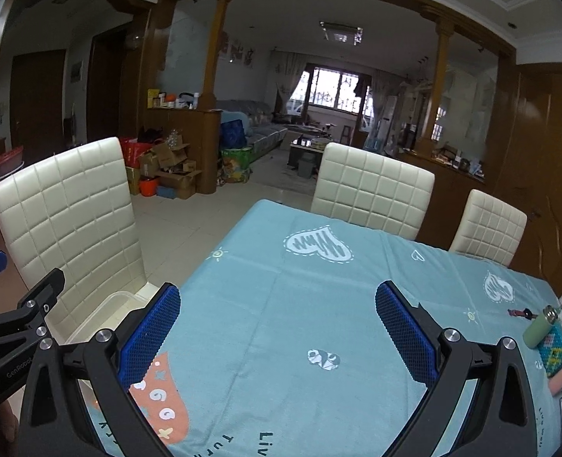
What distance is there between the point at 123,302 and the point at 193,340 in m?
0.349

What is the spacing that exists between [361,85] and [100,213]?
19.452 feet

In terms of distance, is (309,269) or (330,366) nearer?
(330,366)

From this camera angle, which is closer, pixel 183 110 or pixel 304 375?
pixel 304 375

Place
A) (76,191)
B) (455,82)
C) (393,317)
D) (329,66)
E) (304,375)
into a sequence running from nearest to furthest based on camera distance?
(393,317) → (304,375) → (76,191) → (455,82) → (329,66)

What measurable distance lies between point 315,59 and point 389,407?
20.242ft

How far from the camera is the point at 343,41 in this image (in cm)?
316.3

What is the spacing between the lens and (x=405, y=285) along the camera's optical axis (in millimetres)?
480

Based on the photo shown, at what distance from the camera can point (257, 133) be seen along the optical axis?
3.713 metres

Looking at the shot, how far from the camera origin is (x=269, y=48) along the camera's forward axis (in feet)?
14.612

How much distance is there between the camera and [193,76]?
7.474ft

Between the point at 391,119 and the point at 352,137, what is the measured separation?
1044 mm

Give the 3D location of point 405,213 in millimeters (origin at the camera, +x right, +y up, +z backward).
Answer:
(420, 48, -735)

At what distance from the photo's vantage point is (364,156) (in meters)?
0.717

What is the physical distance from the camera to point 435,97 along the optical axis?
4.897 ft

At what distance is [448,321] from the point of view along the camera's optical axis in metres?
0.392

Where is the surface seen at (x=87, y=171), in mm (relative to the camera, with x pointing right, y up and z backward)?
(-469, 133, -427)

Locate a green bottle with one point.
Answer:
(542, 327)
